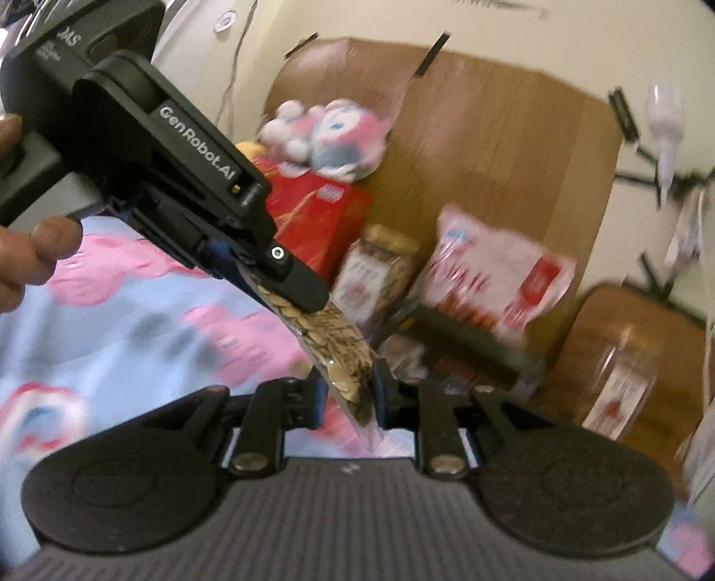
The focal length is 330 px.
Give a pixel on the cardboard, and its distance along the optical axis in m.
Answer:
(491, 134), 0.489 m

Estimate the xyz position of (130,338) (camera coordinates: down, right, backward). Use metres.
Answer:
(0.045, -0.186, -0.240)

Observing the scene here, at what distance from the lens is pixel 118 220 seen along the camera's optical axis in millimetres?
529

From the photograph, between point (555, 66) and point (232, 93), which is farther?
point (232, 93)

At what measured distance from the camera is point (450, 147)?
1.725 ft

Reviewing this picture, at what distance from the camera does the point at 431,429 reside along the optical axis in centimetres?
7.0

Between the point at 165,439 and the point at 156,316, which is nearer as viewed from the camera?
the point at 165,439

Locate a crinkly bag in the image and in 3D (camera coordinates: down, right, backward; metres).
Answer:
(495, 277), at (-0.012, 0.213, -0.449)

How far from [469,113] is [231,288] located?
489 millimetres

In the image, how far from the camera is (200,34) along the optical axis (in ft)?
2.100

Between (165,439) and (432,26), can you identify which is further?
(432,26)

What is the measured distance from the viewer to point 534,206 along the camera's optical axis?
1.527 feet

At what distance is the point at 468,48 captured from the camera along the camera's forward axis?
1.615 ft

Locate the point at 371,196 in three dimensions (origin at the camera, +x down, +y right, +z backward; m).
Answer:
(-0.150, 0.039, -0.545)

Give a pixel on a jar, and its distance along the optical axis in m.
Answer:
[375,272], 0.466 m

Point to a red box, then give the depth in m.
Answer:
(321, 214), 0.491 m

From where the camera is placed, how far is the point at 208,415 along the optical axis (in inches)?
2.82

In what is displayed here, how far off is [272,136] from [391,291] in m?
0.331

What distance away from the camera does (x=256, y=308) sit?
0.410 meters

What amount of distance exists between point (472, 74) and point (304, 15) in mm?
501

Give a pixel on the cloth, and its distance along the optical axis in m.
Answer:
(147, 322), 0.274 m

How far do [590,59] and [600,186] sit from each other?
0.263 m
